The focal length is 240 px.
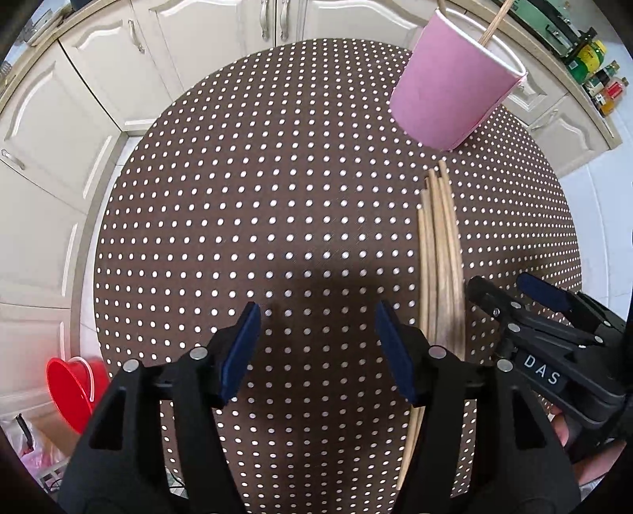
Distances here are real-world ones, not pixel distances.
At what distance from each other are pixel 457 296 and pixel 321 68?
9.28 inches

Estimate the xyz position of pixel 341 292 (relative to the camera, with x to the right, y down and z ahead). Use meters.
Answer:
(0.015, 0.030, 0.150)

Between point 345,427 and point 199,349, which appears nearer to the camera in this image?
point 199,349

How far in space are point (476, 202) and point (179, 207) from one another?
23.8 centimetres

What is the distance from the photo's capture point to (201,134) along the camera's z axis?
0.164 meters

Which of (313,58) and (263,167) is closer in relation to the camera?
(263,167)

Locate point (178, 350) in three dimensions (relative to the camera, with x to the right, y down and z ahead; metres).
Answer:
(-0.090, 0.069, 0.129)

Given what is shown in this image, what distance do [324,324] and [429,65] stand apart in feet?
0.619

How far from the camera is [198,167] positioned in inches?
6.21

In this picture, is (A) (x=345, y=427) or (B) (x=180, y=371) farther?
(A) (x=345, y=427)

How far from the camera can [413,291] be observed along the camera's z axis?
15.5cm

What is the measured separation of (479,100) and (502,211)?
0.367ft

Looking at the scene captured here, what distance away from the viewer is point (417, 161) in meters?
0.180

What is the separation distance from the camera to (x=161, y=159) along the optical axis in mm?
156

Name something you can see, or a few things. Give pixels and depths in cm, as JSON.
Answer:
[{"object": "round table", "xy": [277, 198], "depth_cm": 15.9}, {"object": "chopsticks", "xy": [439, 253], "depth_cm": 15.9}]

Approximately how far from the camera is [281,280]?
0.483 feet

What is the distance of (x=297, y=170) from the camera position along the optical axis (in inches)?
6.50

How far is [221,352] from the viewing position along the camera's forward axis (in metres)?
0.077
